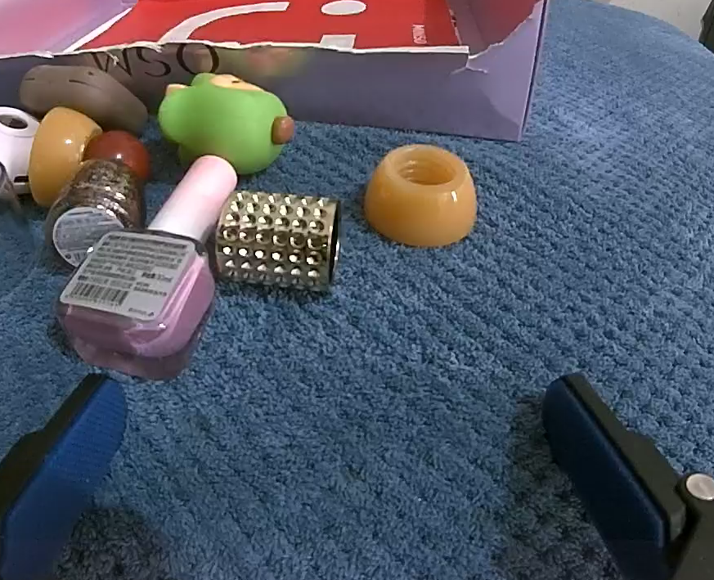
distance from camera to the studded gold cylinder at (278, 239) (inches)?
5.0 inches
distance from camera to the pink polish bottle at (145, 300) (inches)?
4.3 inches
distance from camera to the spot at pixel (526, 565) (inches)?
3.5 inches
distance from camera to the green toy at (219, 124) (inches)?
5.9 inches
distance from camera to the lilac box at (497, 96) (inches)?
7.2 inches
distance from camera to the spot at pixel (599, 475) (inches)?
3.3 inches
the depth at the spot at pixel (678, 22) (inches)?
45.1 inches
Compared with the spot at pixel (662, 375), is the spot at pixel (288, 494) farther from the camera? Return a boolean.
false
